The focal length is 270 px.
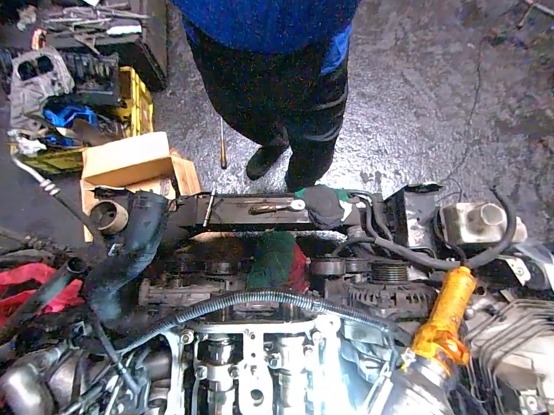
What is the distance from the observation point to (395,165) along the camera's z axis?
4.637 ft

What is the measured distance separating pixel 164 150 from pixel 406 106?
4.311ft

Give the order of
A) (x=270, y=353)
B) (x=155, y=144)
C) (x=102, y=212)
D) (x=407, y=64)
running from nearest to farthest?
(x=270, y=353) → (x=102, y=212) → (x=155, y=144) → (x=407, y=64)

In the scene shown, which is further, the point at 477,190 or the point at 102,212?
the point at 477,190

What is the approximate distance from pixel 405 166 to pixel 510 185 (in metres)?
0.541

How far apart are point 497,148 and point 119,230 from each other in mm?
1834

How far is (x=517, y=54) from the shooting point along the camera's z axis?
1.543 m

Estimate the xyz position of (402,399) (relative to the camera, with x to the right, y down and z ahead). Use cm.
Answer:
(12.1, 18.4, 25.9)

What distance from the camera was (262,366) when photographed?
0.370 meters

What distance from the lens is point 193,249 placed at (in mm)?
660

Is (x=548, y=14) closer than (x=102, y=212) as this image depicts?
No

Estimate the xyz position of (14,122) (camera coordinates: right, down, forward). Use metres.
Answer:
(-1.229, -0.399, 1.264)

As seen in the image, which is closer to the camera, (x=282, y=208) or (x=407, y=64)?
(x=282, y=208)

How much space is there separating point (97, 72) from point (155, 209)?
1327 mm

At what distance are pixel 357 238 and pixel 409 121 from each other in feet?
3.041

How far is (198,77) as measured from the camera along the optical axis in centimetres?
163.1

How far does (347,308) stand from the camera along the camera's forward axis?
0.324 metres

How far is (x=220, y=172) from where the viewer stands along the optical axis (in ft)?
4.688

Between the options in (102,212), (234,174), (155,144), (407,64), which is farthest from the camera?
(407,64)

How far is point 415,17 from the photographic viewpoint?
5.427 ft

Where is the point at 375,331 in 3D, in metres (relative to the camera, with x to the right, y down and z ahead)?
(0.128, 0.161, 0.353)

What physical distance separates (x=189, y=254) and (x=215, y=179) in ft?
2.692

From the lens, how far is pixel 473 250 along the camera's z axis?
72.0 centimetres
